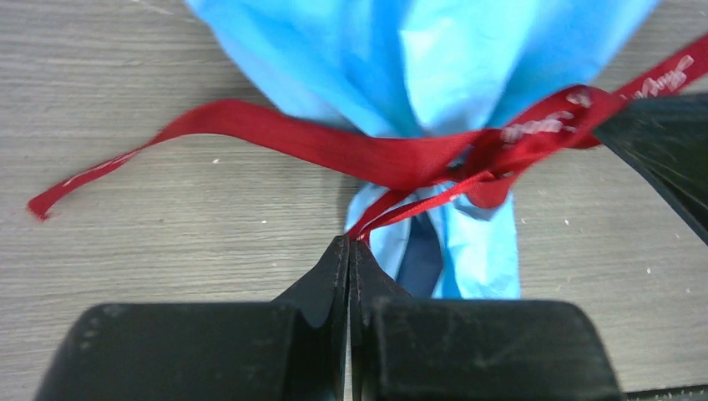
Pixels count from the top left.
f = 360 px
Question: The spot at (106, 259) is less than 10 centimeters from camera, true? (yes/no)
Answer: no

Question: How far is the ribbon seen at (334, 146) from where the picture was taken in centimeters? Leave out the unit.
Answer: 15.6

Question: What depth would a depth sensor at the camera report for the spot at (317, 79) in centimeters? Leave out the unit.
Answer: 12.9

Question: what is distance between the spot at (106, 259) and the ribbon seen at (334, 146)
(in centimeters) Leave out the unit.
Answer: 16.3

